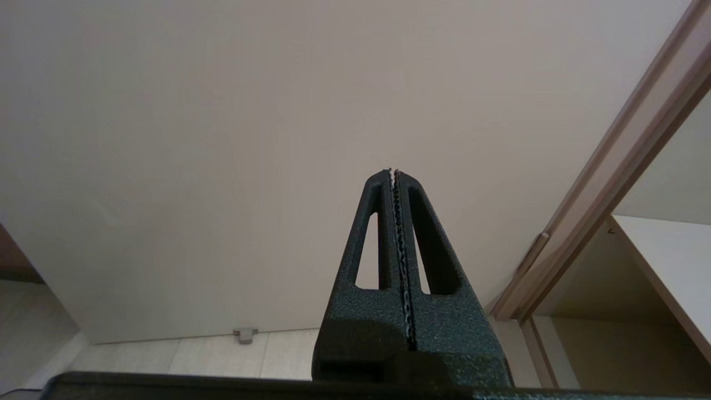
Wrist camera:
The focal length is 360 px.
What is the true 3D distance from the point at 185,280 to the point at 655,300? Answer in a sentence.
From the point at 185,280 to the point at 655,300 it is 97.8 cm.
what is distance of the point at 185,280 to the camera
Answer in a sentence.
Looking through the camera, the point at 185,280 is about 65.1 cm away.
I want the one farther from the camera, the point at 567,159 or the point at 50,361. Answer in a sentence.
Ranking the point at 567,159 and the point at 50,361 by depth, the farther comes out as the point at 50,361.
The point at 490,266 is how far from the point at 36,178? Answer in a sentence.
In the real scene, the point at 36,178 and the point at 490,266 are separated by 78.0 cm, point to point.
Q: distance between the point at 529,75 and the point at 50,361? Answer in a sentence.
The distance from the point at 529,75 to the point at 50,361 is 99.1 cm.
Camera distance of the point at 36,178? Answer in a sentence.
The camera sees the point at 36,178 at a depth of 46.4 cm.
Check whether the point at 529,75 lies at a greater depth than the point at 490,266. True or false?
false
